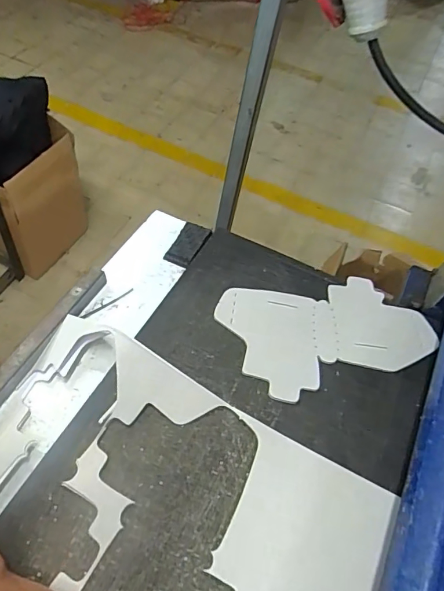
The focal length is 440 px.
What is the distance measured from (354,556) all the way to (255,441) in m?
0.143

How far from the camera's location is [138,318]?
0.625m

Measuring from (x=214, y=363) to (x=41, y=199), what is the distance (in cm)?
135.0

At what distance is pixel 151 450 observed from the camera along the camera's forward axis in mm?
489

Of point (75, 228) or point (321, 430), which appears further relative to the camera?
point (75, 228)

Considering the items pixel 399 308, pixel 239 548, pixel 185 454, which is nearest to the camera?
pixel 239 548

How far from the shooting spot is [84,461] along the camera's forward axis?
18.17 inches

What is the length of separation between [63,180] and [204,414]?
1514mm

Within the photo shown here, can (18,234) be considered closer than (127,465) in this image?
No

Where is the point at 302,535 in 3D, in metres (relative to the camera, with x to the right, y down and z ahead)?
(0.080, 0.248, 0.467)

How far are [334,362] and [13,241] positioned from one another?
1.441 meters

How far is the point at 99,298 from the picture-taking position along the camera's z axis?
2.079 ft

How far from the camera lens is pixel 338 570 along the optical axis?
453mm

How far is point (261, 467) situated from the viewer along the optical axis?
1.624ft

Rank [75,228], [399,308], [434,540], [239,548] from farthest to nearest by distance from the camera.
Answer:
1. [75,228]
2. [399,308]
3. [239,548]
4. [434,540]

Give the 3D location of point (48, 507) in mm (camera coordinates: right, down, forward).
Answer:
(-182, 222, 439)

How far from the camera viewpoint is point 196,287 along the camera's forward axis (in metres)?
0.635

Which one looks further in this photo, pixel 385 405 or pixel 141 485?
pixel 385 405

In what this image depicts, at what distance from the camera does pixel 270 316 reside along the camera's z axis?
62.1 cm

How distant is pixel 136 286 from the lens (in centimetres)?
65.7

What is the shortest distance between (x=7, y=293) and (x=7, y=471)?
148.9 cm

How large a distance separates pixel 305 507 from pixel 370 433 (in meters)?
0.118

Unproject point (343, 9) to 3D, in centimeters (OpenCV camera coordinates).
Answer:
(15.2, -36.8, 58.5)
